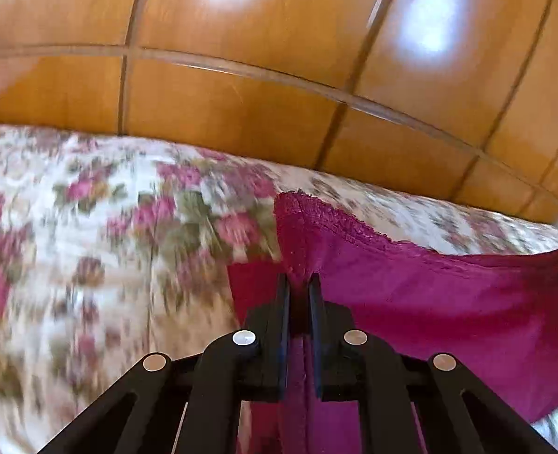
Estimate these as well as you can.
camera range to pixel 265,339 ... 0.080 meters.
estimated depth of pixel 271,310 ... 0.091 meters.
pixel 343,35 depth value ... 0.389 meters.
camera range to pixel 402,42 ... 0.395 meters.
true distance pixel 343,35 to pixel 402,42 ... 0.110 meters.
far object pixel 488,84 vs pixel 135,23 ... Pixel 488,84.
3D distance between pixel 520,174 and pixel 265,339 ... 0.921 meters.
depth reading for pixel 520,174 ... 0.622 meters.
